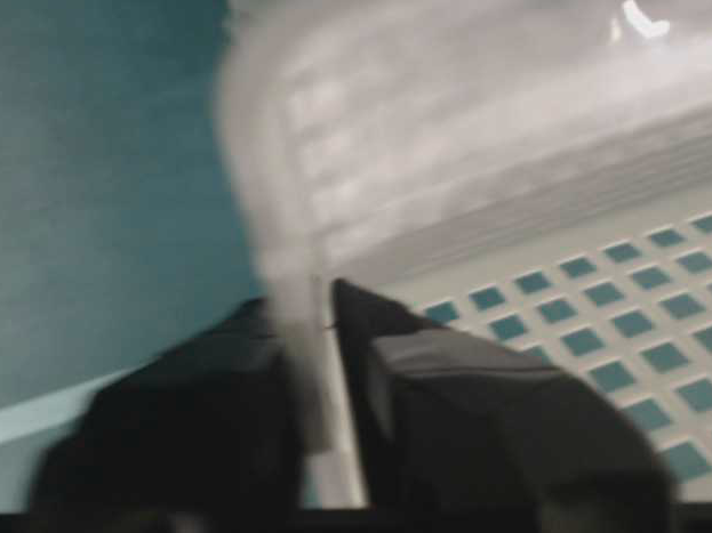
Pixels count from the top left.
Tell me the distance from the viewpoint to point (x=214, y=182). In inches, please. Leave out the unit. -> 8.9
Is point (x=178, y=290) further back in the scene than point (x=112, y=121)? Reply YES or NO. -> YES
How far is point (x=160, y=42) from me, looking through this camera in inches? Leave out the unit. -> 8.0
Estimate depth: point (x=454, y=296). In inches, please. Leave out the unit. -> 9.5
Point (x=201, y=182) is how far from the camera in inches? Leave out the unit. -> 8.9
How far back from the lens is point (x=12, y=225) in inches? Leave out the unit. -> 8.5
